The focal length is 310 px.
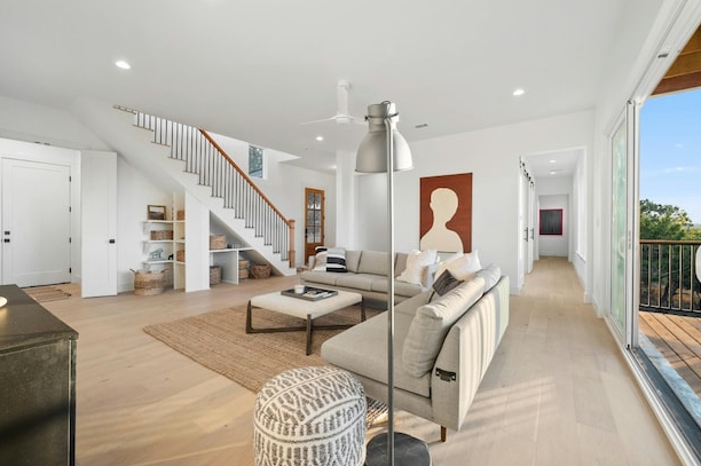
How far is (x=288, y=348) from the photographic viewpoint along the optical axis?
9.53 feet

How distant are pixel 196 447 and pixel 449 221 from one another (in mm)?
4971

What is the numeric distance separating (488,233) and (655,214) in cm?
208

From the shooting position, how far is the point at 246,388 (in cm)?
223

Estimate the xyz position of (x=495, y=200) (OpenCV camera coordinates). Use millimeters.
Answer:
(2462, -547, 5193)

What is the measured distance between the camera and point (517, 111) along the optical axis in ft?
14.5

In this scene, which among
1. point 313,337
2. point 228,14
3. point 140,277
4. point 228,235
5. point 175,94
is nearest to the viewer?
point 228,14

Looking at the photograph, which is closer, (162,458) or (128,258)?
(162,458)

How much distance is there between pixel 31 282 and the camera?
582 cm

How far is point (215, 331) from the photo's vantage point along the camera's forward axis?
3384mm

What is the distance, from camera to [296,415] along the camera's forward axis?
1.25 meters

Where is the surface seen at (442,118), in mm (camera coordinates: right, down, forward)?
(1432, -1776, 4735)

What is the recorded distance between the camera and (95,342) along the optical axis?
10.1 ft

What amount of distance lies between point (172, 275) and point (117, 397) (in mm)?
4267

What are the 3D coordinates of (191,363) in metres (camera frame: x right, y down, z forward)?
(-1.33, 1.10, 2.64)

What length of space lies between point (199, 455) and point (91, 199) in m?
4.96

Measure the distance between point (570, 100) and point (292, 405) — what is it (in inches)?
192

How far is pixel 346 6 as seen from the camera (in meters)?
2.38

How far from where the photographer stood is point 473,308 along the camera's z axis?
1.89m

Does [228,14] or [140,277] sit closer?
[228,14]

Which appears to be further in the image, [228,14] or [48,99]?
[48,99]

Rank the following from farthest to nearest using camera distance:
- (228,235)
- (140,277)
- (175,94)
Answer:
(228,235), (140,277), (175,94)

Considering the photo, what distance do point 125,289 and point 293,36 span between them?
5.13 metres
